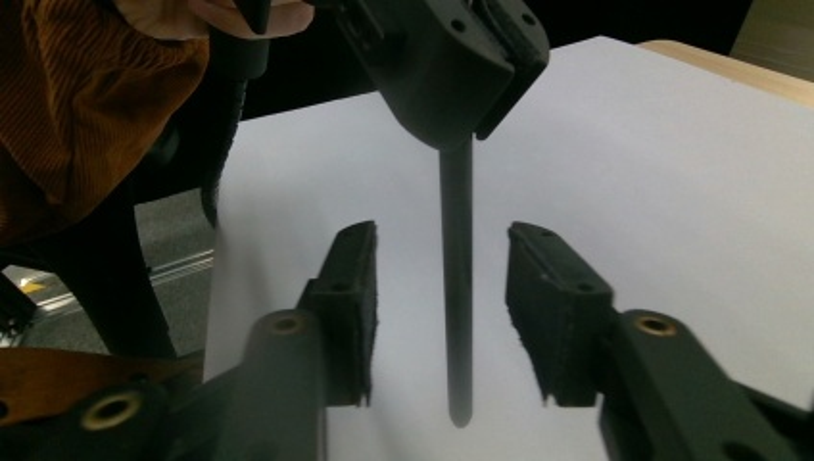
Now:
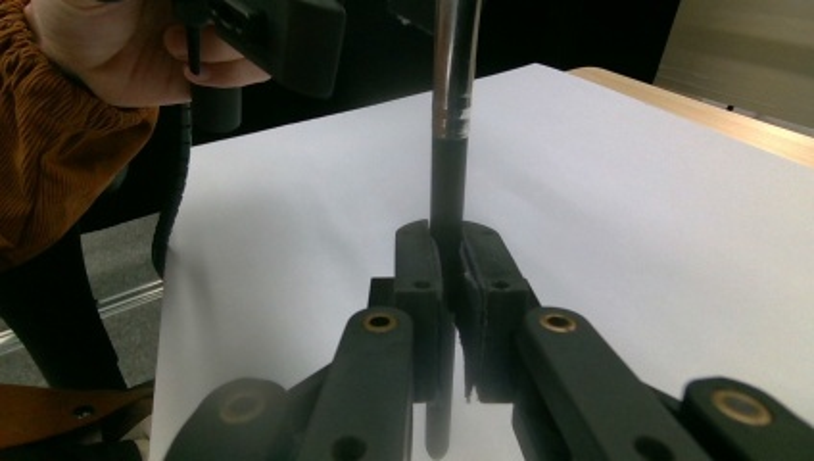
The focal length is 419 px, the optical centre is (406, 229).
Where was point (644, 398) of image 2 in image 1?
on the gripper
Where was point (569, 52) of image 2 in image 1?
[637, 23]
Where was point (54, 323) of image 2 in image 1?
[112, 291]
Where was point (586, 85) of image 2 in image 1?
[659, 59]
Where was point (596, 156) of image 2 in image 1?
[673, 139]
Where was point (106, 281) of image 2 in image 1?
[159, 250]
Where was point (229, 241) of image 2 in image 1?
[277, 218]
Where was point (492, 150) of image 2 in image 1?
[554, 130]
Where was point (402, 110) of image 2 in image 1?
hidden
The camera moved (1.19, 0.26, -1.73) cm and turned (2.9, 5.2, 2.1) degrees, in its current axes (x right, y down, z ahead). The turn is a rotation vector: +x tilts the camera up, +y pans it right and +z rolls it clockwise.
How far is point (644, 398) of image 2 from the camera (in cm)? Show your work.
Match in image 1: it moves with the camera, so can't triangulate
Estimated depth ≈ 5.2 cm
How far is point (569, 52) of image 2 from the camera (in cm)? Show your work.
Match in image 1: (637, 23)
Lens distortion: small
With the camera's turn undone = (637, 23) rotated by (-2.9, -5.2, -2.1) degrees = (578, 50)
Shift in x = 578 − 569 = 9 px, too small to triangulate
Estimated depth ≈ 104.3 cm
